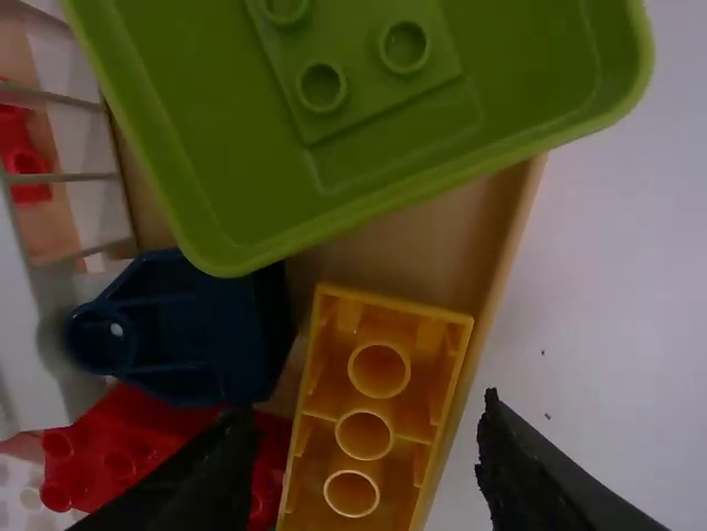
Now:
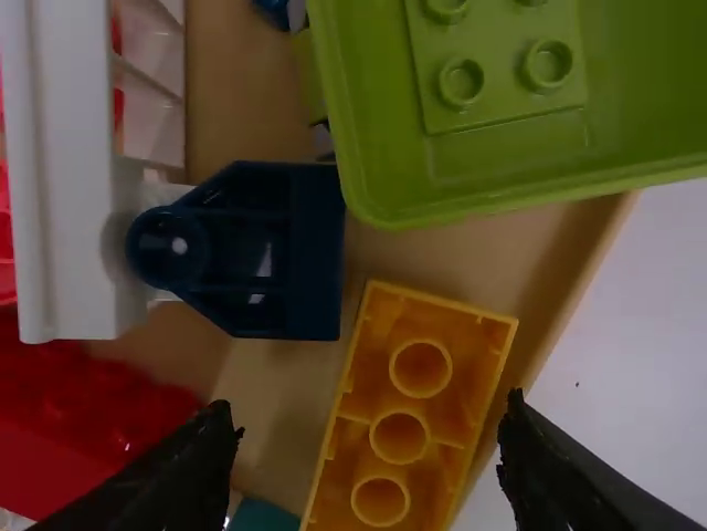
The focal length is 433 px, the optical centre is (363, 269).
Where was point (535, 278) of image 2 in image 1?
[476, 254]
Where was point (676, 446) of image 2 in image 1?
[666, 398]
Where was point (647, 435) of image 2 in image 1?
[633, 391]
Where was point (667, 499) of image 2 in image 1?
[666, 452]
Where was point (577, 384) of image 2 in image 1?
[547, 351]
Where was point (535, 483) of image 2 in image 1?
on the gripper
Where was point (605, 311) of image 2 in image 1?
[561, 273]
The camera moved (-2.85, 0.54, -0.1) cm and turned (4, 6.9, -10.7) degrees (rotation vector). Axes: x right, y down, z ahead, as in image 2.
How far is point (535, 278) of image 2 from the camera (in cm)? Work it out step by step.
Match in image 1: (476, 254)
Lens distortion: small
With the camera's turn undone = (476, 254) rotated by (-4, -6.9, 10.7) degrees = (420, 300)
Parallax in x = 420 - 535 = -115 px
Pixels from centre = 420 - 363 = 57 px
Depth = (focal length · move right - pixels from centre · move ahead) / parallax = (433 · (-2.85) - 57 · (-0.1)) / (-115) = (-1234.05 - (-5.7)) / (-115) = -1228.35 / (-115) = 10.7 cm
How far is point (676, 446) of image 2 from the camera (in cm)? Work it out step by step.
Match in image 1: (666, 398)
Lens distortion: small
With the camera's turn undone = (666, 398) rotated by (-4, -6.9, 10.7) degrees = (571, 469)
Parallax in x = 571 - 676 = -105 px
Pixels from centre = 571 - 363 = 208 px
Depth = (focal length · move right - pixels from centre · move ahead) / parallax = (433 · (-2.85) - 208 · (-0.1)) / (-105) = (-1234.05 - (-20.8)) / (-105) = -1213.25 / (-105) = 11.6 cm
